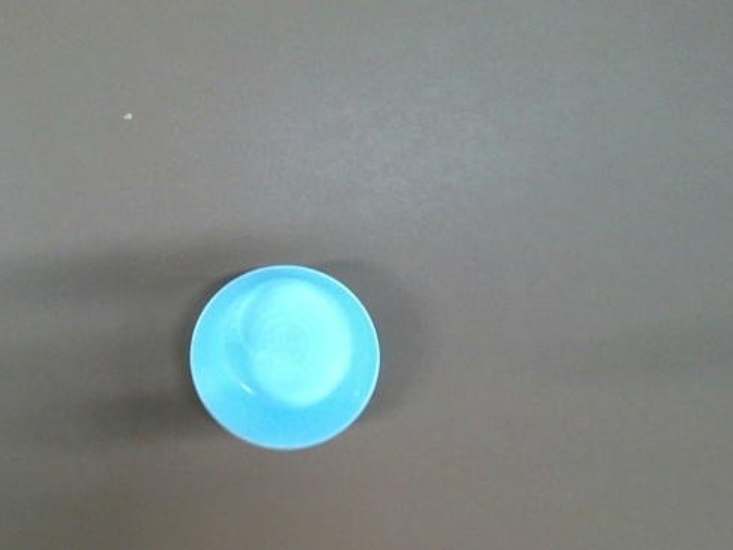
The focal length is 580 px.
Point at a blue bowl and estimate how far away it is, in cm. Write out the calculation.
Location: (285, 349)
Opposite edges: (191, 357), (379, 357)
Span in pixels = 379 - 191 = 188 px
True span ~ 12.5 cm
Depth = focal length * true span / span in pixels = 580 * 12.5 / 188 = 38.6 cm
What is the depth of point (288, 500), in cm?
43.5
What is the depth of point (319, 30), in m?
0.350
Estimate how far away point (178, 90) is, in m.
0.360
